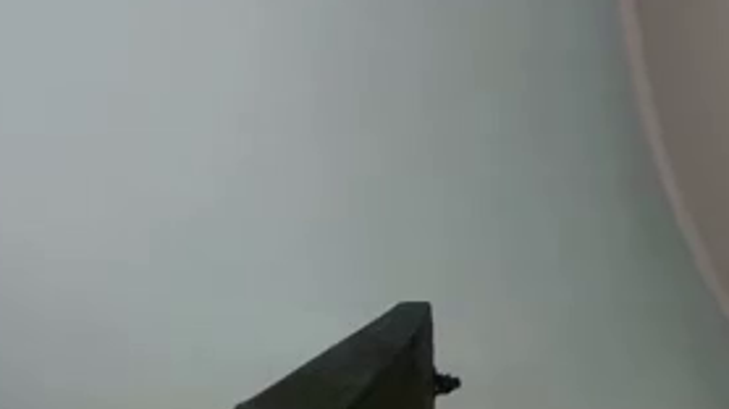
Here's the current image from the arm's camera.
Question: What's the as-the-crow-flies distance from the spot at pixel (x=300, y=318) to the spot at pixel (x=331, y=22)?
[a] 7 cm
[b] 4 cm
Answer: a

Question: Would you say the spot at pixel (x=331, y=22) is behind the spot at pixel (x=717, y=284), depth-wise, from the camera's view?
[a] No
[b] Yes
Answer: b

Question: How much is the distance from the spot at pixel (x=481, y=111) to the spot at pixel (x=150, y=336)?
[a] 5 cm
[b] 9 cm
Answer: b

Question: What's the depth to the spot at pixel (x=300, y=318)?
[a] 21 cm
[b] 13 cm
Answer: a

